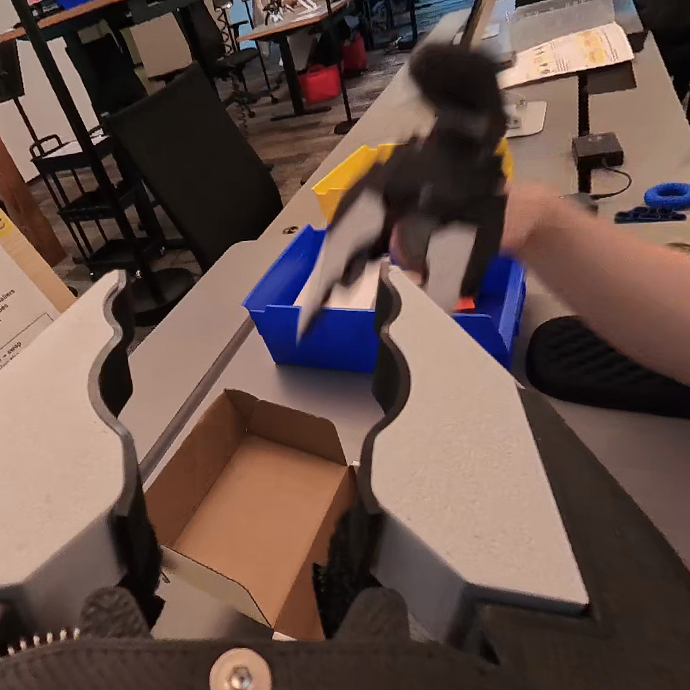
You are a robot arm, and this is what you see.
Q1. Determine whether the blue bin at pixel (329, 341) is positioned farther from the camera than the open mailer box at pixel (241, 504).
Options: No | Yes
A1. Yes

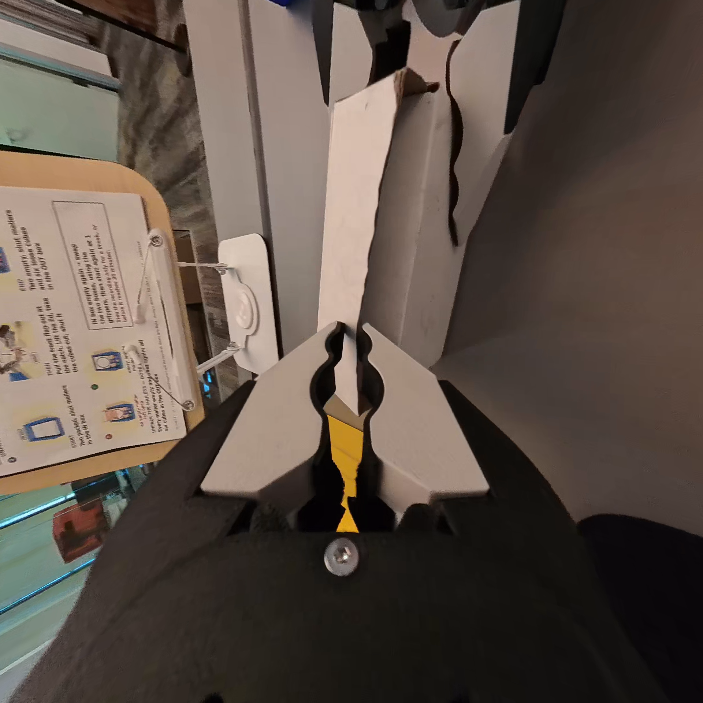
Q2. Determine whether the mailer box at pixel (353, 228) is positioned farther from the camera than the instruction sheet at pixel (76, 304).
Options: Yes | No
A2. No

